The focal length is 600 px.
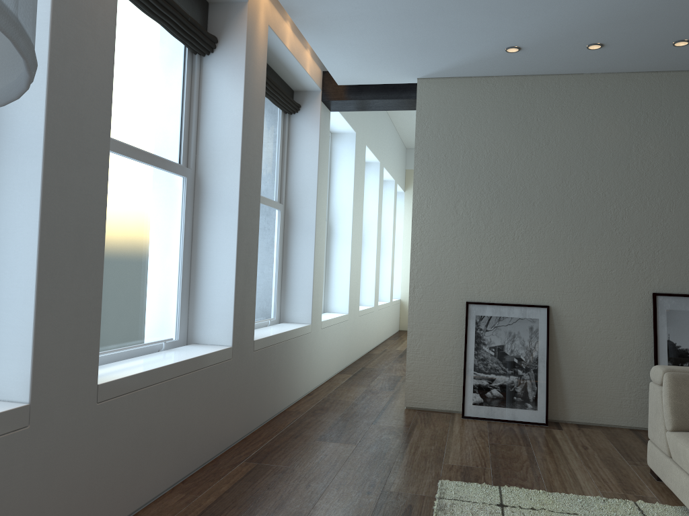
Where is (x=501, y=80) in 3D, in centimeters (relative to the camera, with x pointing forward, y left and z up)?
(528, -139, 157)

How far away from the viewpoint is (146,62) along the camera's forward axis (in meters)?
3.49

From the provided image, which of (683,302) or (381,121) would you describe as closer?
(683,302)

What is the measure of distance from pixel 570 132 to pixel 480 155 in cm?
77

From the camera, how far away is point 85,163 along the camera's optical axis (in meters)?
2.41

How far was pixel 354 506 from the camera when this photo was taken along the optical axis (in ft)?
10.0

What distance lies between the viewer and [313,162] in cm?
592

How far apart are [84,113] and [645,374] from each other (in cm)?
463

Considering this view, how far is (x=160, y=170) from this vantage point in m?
3.62

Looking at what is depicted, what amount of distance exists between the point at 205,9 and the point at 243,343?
7.51ft

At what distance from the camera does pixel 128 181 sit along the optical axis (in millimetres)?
3295

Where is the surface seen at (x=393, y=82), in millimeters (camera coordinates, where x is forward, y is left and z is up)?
(5597, -464, 1644)

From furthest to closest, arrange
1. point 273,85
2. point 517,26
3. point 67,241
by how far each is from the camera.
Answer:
point 273,85
point 517,26
point 67,241

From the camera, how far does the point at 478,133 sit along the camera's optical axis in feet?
17.4

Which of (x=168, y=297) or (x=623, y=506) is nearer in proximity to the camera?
(x=623, y=506)

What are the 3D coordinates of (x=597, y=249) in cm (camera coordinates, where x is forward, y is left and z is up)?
(506, -215, 7)

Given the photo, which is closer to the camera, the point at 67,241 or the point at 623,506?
the point at 67,241

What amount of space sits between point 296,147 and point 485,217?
200 cm

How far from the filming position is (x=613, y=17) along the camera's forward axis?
159 inches

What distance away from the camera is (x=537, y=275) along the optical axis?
5156 mm

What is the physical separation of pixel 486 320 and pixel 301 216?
2.06 meters

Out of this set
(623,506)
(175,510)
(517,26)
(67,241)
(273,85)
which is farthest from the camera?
(273,85)

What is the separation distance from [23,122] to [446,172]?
12.5 feet
